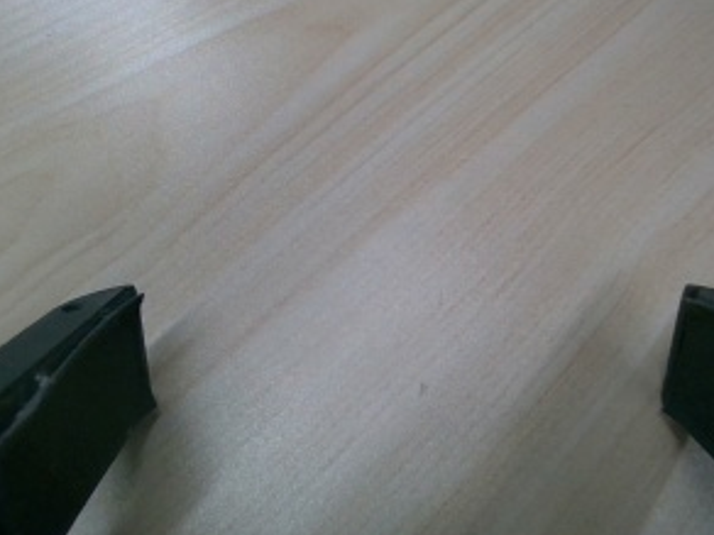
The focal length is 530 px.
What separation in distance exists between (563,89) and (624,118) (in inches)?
0.64

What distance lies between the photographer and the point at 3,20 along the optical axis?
0.468ft

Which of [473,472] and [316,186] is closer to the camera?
[473,472]

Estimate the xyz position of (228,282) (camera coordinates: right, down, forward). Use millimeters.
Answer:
(-26, 3, 108)

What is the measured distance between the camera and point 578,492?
0.299 feet

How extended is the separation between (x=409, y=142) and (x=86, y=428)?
89 millimetres

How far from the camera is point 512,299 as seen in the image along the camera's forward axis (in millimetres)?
107

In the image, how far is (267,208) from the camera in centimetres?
11.6

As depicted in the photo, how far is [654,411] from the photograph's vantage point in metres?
0.097

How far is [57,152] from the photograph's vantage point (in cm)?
12.3

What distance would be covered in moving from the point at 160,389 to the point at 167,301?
0.058 feet

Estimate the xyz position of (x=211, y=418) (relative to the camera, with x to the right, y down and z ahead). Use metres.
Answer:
(-0.026, 0.028, 0.096)

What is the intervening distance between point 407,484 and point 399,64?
10.0 cm

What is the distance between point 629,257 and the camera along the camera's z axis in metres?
0.111

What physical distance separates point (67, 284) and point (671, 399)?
11.7 cm

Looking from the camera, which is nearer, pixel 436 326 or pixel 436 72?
pixel 436 326

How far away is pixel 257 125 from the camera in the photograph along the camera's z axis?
0.416 feet

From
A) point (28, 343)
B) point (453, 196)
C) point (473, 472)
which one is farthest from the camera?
point (453, 196)

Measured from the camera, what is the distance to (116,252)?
0.364 feet

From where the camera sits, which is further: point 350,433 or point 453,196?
point 453,196

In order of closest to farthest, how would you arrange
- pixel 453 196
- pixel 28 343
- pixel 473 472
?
pixel 28 343 < pixel 473 472 < pixel 453 196

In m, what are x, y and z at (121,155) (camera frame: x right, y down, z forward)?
(-0.055, -0.026, 0.122)

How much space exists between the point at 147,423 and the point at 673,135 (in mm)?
131
